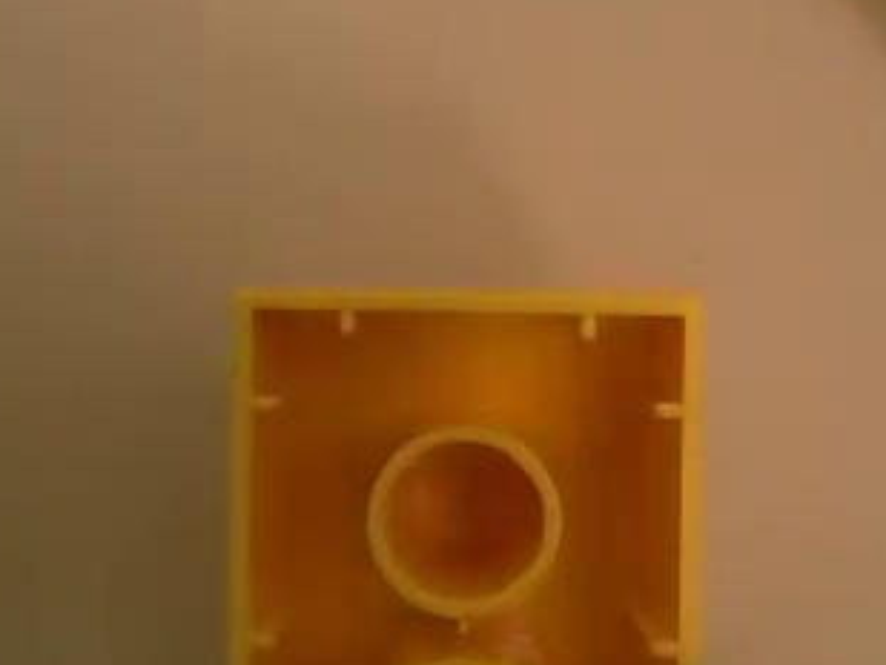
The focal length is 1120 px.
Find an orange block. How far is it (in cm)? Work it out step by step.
Position in the image: (468, 577)
Edge pixels: (234, 655), (695, 659)
Apparent span = sqrt((695 - 234)^2 + (659 - 655)^2) = 461 px
True span: about 3.2 cm
Distance from the camera = focal length * true span / apparent span = 1120 * 3.2 / 461 = 7.8 cm
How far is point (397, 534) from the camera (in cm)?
7.9
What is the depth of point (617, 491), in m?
0.082
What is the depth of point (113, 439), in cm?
10.1
